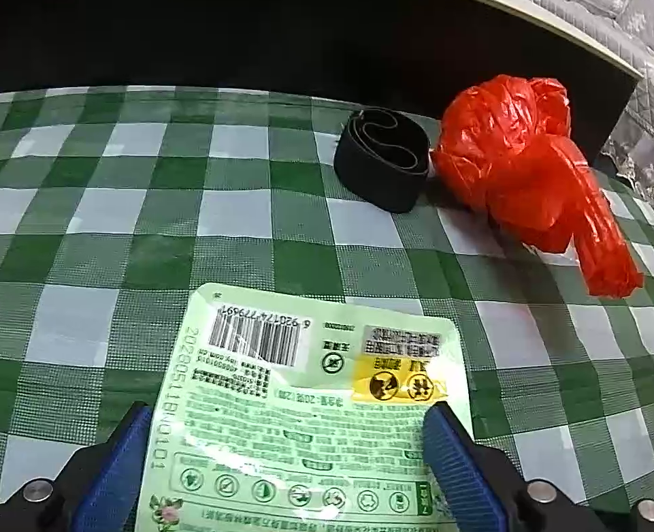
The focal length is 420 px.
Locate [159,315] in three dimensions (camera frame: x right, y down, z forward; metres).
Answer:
(-0.058, 0.017, 0.137)

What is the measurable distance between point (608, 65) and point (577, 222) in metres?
0.19

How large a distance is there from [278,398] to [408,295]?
7.2 centimetres

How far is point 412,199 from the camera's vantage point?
0.20 meters

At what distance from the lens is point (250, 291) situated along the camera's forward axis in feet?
0.46

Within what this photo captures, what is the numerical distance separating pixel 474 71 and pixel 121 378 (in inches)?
10.25

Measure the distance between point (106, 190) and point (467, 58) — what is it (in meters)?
0.22

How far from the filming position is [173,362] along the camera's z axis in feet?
0.39

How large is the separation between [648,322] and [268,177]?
0.23 m

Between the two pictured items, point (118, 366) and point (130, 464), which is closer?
point (130, 464)

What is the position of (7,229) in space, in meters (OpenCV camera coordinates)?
(-0.141, -0.019, 0.146)

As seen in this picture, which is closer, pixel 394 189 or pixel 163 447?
pixel 163 447

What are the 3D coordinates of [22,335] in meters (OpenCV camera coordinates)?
(-0.107, 0.023, 0.118)

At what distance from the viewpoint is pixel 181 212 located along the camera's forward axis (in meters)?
0.17

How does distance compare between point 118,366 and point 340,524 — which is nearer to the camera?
point 340,524

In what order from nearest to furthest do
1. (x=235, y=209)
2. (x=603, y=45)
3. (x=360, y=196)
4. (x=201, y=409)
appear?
(x=201, y=409) < (x=235, y=209) < (x=360, y=196) < (x=603, y=45)

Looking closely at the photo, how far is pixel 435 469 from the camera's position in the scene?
0.10 meters

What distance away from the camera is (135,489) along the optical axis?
0.09 m

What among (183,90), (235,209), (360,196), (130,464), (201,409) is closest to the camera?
(130,464)

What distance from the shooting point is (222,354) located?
12.3 cm

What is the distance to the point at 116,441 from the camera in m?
0.09

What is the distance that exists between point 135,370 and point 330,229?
0.10 meters

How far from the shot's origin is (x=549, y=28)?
0.701 ft
